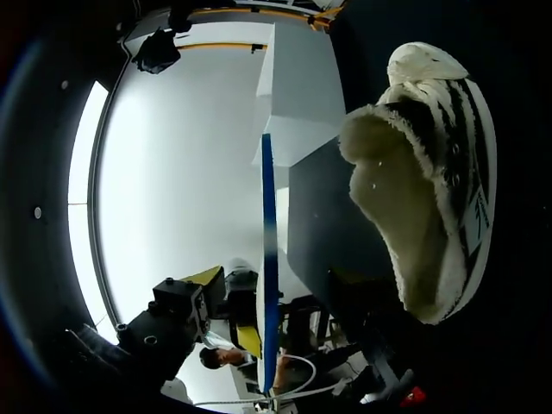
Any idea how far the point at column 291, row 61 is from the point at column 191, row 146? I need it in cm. Looks like 132 cm.
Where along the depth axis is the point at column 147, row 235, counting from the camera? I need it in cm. 129 cm.
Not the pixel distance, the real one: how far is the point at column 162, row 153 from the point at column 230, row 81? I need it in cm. About 88 cm.
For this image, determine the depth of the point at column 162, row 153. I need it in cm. 129 cm or so.
